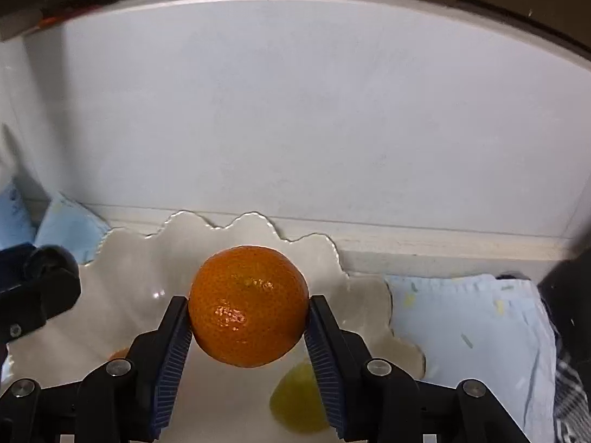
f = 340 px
Operator: Would rotating the camera to the right push the light blue cloth at x=69, y=225 further from the centre of view?
Robot: yes
Operator: When the light blue cloth at x=69, y=225 is dragged toward the photo's centre, which side of it trails, left or right?
Robot: left
Operator: For the green fruit at x=295, y=402 and the orange at x=247, y=296 to be equally far from the camera by moving only the green fruit at x=295, y=402, should the green fruit at x=295, y=402 go toward the camera or away from the camera?
Robot: toward the camera
Operator: Turn the image a quarter turn counterclockwise. Which of the green fruit at x=295, y=402 or the orange at x=247, y=296 would then be further left?
Robot: the orange
